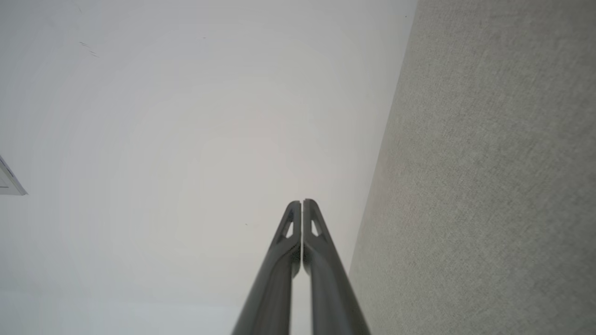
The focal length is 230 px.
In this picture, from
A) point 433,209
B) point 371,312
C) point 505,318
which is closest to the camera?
point 505,318

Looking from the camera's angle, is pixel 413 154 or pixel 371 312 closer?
pixel 413 154

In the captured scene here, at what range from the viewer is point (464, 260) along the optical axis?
0.182 metres

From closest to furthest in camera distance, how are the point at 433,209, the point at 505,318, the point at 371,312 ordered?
the point at 505,318
the point at 433,209
the point at 371,312

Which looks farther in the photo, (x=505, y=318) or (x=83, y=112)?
(x=83, y=112)

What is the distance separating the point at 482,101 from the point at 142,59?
0.565 m

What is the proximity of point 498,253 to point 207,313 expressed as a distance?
90.1 cm

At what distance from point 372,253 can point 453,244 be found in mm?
235

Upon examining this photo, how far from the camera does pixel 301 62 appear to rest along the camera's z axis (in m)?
0.485

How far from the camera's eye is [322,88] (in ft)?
1.666

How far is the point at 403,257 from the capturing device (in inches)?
11.16

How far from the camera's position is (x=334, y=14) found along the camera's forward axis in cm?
45.6

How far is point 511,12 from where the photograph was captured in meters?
0.147

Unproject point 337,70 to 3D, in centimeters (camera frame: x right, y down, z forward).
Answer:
(8.6, -20.9, 49.7)

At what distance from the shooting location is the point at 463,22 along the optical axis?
19.7 centimetres

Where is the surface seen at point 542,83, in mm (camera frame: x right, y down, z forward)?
(141, -48, 126)

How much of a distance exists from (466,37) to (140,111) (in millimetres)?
582

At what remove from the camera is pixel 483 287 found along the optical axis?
16.4 centimetres

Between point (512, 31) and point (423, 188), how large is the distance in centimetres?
15.2

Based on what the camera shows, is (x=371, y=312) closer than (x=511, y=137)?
No

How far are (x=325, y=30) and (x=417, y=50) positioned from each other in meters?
0.242

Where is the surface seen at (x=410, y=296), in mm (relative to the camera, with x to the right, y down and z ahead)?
(130, 150, 264)

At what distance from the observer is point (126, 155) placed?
54.3cm
